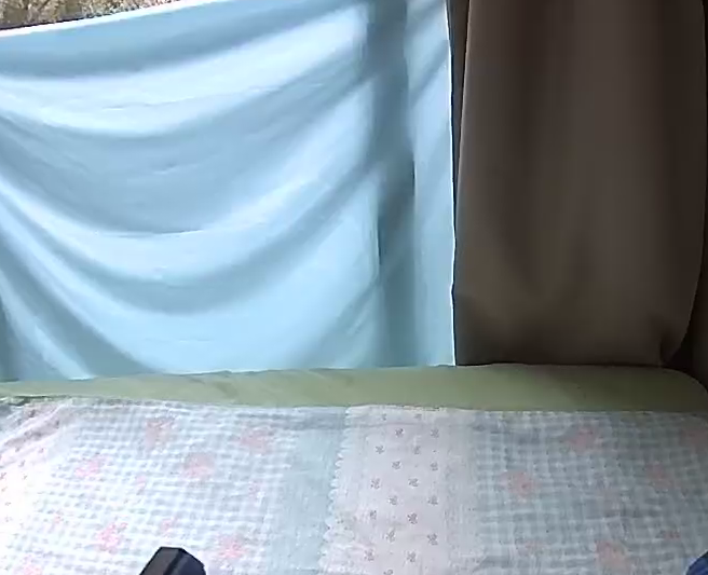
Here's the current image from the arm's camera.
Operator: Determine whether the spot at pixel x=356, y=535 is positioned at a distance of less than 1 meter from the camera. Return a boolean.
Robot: True
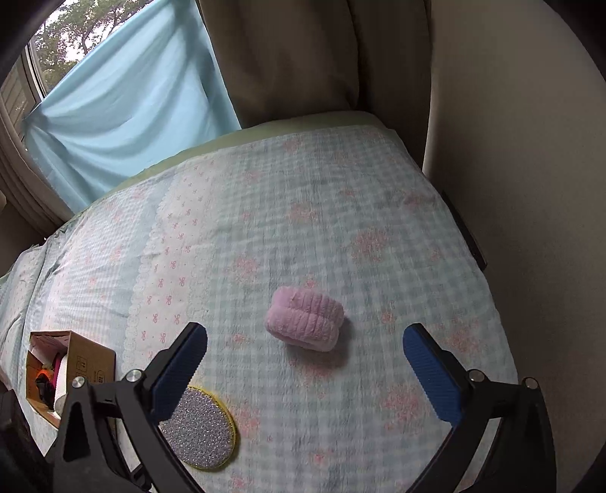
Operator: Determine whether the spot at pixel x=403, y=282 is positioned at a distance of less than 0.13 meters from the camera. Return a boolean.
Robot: False
